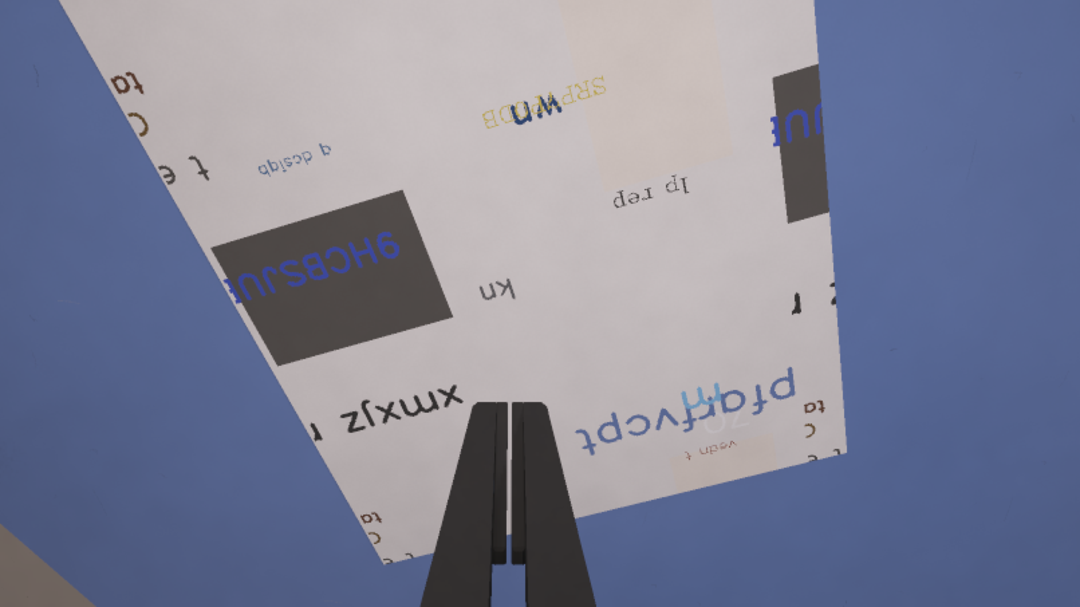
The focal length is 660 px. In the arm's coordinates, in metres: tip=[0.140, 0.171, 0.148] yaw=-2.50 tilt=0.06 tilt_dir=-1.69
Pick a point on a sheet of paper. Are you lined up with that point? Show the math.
Sheet of paper: pixel (500, 208)
Going straight down, the gripper lands at: (498, 212)
Offset right in the image ≈ 0.000 m
Offset up in the image ≈ 0.001 m
Image right, in the arm's axes = (cos(yaw), sin(yaw)) = (cos(-2.50), sin(-2.50)) = (-0.801, -0.598)
Image up, in the arm's axes = (-sin(yaw), cos(yaw)) = (0.598, -0.801)
Move = offset right × image right + offset up × image up = 0.000 × (-0.801, -0.598) + 0.001 × (0.598, -0.801) = (0.001, -0.001) m
Target = tip + move = (0.140, 0.171) + (0.001, -0.001) = (0.141, 0.170) m
Distance to move = √(0.001² + (-0.001)²) = 0.001 m
Lined up (within 0.02 m)? 0.001 < 0.02, so yes
